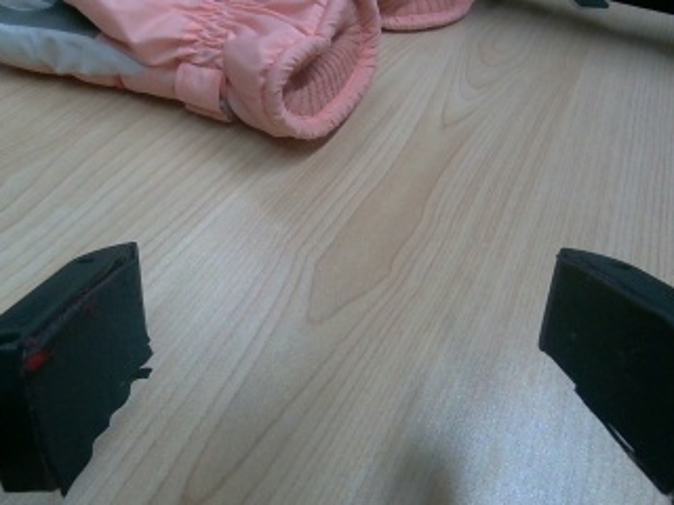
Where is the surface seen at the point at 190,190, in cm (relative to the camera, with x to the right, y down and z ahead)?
(-5.6, -2.4, 17.0)

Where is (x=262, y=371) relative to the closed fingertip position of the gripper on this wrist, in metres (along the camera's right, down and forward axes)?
(-0.022, 0.026, 0.012)

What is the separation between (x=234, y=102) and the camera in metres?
0.180

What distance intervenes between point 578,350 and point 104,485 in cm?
10.5

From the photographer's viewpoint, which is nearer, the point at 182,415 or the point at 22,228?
the point at 182,415

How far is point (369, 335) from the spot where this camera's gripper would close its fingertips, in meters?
0.031

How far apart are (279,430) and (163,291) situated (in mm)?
56

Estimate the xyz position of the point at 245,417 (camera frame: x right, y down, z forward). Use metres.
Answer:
(-0.024, 0.042, 0.115)

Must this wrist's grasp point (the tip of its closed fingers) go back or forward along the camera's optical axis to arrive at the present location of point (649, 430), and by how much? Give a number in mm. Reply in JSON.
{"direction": "back", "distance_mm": 41}

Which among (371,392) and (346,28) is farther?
(346,28)

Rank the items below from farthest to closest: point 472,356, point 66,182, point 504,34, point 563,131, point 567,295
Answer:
point 504,34 → point 563,131 → point 66,182 → point 472,356 → point 567,295

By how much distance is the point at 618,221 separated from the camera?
18.6 centimetres

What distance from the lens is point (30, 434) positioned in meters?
0.058

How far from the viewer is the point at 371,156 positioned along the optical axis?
0.197 m

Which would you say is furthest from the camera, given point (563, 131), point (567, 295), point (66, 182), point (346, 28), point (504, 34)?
point (504, 34)

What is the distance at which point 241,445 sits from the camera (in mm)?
111

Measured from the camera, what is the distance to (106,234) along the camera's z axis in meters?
0.150

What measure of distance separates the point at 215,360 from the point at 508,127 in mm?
176

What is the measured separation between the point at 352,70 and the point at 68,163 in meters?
0.127

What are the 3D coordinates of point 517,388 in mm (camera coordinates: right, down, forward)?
(50, 38, 132)

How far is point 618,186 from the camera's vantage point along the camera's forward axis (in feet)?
0.663

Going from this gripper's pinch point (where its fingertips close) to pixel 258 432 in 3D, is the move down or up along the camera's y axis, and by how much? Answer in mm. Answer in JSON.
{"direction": "down", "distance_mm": 39}

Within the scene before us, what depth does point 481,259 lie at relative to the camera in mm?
164

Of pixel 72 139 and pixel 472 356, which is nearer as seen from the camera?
pixel 472 356

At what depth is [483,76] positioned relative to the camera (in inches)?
10.09

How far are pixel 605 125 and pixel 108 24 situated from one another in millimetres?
235

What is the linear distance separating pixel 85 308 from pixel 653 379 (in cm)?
8.7
